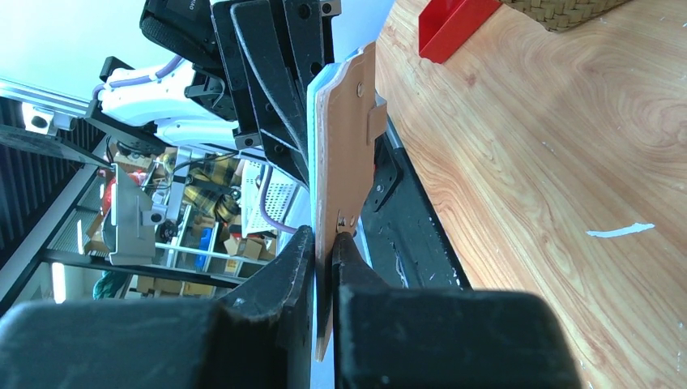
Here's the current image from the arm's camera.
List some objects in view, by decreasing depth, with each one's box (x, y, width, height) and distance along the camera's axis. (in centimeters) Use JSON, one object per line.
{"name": "cardboard box", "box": [224, 237, 38, 22], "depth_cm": 432.0}
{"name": "cardboard box", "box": [225, 259, 13, 16], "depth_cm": 431.0}
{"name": "blue bin", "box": [195, 228, 17, 40], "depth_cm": 429.4}
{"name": "metal shelf rack", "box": [152, 204, 116, 80], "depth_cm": 415.1}
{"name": "cardboard box", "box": [154, 278, 28, 17], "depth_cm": 414.3}
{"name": "cardboard box", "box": [136, 276, 19, 17], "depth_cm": 410.9}
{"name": "red tray", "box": [419, 0, 82, 63], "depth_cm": 36.1}

